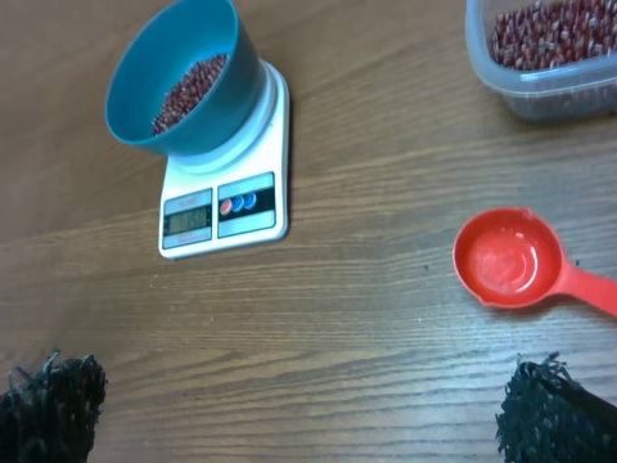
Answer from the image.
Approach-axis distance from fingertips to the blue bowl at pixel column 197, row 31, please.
~418 millimetres
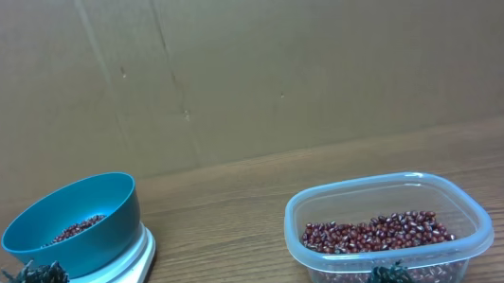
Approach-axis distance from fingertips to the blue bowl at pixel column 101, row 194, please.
~334 millimetres
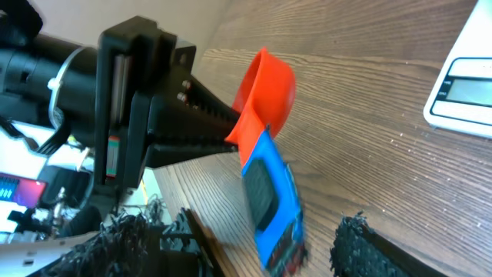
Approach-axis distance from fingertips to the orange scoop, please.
~63 millimetres
